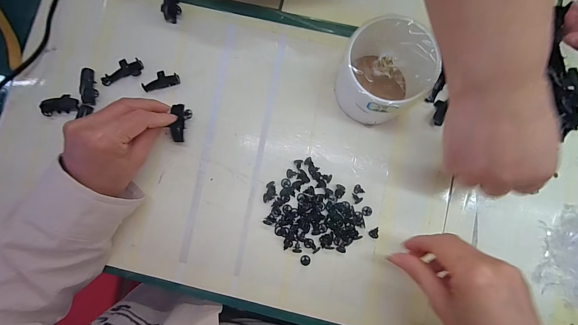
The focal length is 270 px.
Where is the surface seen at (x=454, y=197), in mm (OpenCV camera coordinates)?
(185, 39, 301)

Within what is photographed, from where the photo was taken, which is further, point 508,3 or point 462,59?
point 462,59

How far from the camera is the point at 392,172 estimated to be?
0.306 m

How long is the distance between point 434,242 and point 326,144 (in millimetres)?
145

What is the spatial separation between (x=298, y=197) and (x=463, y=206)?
0.184 meters

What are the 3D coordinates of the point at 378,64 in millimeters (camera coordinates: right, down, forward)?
(84, -92, 252)

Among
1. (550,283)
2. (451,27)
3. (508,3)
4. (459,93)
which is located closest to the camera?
(508,3)

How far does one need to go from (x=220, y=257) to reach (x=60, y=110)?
0.254 m

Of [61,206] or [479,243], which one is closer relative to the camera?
[61,206]

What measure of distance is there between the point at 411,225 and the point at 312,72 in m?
0.209

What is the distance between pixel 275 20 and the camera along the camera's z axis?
1.083ft

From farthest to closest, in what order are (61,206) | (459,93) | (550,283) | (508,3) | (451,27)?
1. (550,283)
2. (61,206)
3. (459,93)
4. (451,27)
5. (508,3)

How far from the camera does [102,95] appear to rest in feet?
1.053

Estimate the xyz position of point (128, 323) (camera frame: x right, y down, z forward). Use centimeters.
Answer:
(-17.7, 17.7, 29.7)

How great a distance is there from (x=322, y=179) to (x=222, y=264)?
0.147m

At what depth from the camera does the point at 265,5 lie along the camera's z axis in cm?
33.2

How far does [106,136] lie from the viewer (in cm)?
22.2

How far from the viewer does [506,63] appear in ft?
0.560

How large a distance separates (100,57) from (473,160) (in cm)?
40.8

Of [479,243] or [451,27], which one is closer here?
[451,27]

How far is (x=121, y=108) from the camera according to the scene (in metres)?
0.243

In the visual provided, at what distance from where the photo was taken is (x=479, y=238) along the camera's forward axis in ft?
0.976

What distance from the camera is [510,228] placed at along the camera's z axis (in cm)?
29.8
